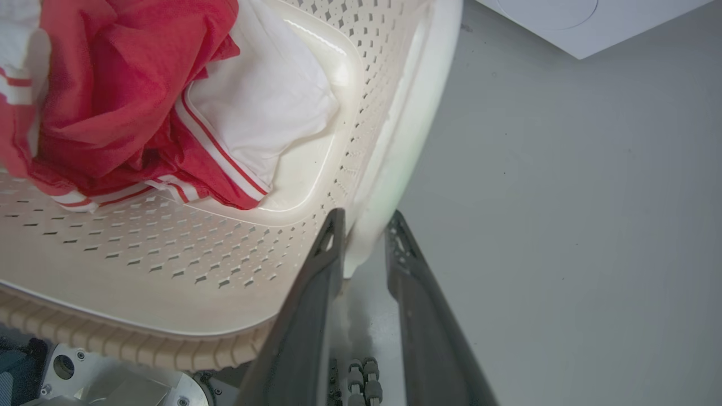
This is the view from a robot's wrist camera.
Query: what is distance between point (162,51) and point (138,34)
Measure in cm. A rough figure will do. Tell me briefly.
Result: Looks like 2 cm.
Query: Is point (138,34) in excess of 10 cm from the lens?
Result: yes
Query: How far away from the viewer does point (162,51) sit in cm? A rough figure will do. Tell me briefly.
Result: 18 cm from the camera.
